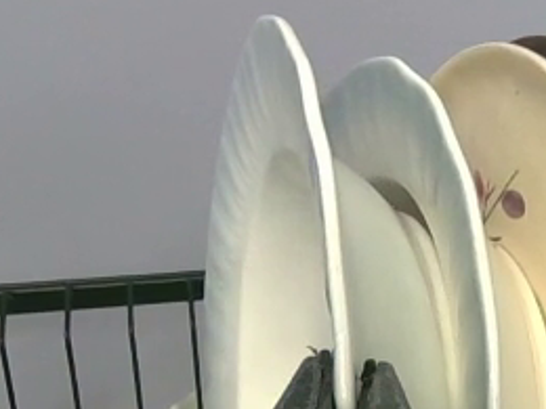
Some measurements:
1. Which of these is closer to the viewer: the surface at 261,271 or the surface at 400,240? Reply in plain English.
The nearer to the camera, of the surface at 261,271 and the surface at 400,240, is the surface at 400,240.
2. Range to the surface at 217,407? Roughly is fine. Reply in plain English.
In camera coordinates, the surface at 217,407 has a depth of 26cm.
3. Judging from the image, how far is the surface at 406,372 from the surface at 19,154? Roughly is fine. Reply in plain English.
The estimated distance from the surface at 19,154 to the surface at 406,372 is 27cm.
